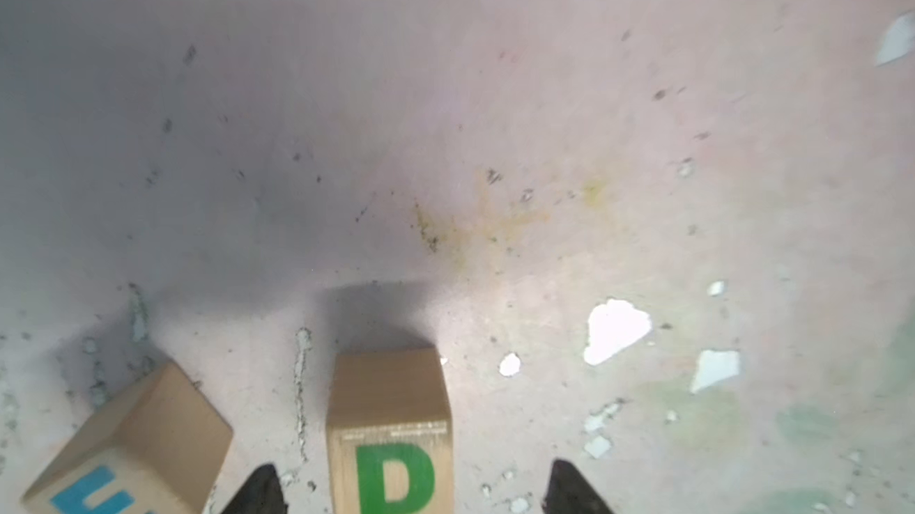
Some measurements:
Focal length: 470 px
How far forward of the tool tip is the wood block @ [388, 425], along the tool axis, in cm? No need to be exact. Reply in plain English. The approach-axis offset between the TCP and the wood block @ [388, 425] is 1 cm.
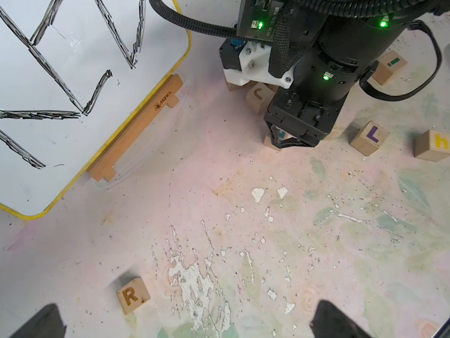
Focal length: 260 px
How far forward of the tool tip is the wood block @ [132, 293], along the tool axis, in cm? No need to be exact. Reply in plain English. The approach-axis offset between the TCP and the wood block @ [132, 293] is 16 cm.
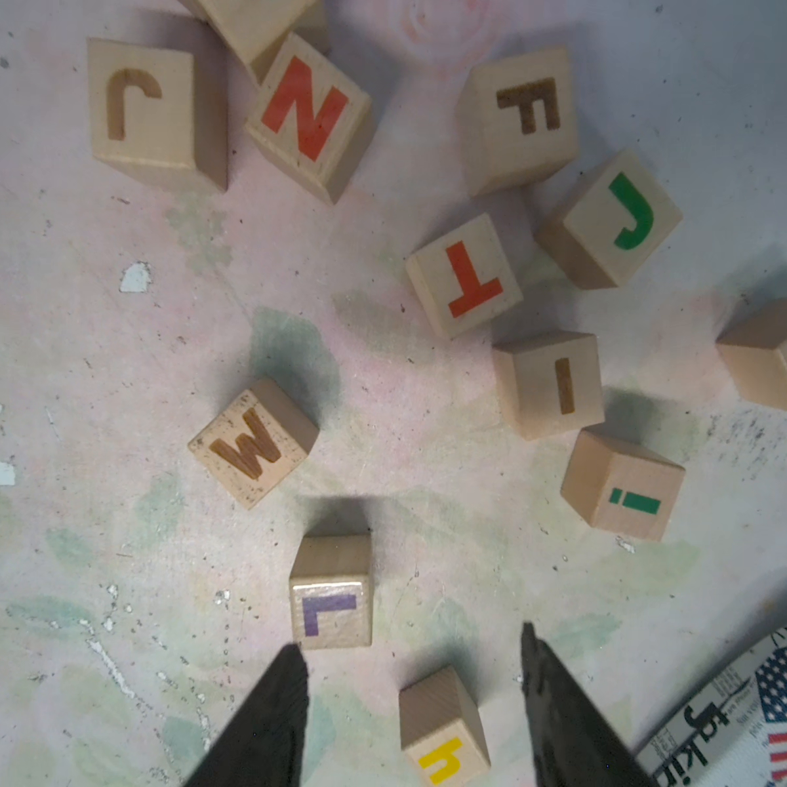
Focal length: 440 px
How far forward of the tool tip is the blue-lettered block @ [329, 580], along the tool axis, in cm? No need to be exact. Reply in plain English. The approach-axis offset between the TCP and the blue-lettered block @ [329, 580] is 6 cm.
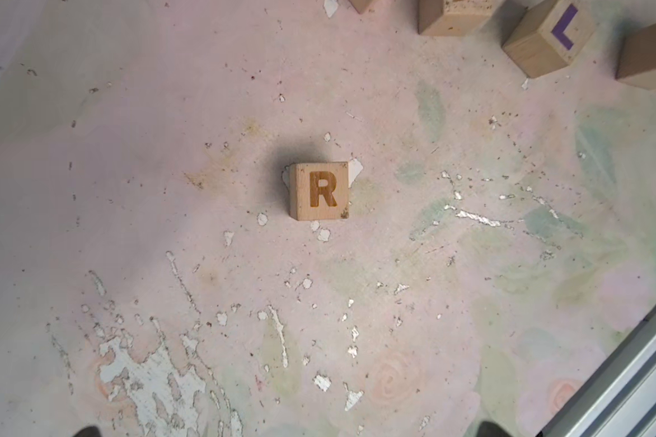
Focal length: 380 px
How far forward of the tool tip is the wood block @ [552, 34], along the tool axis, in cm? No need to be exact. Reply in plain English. The approach-axis offset between the TCP and the wood block @ [552, 34] is 17 cm.
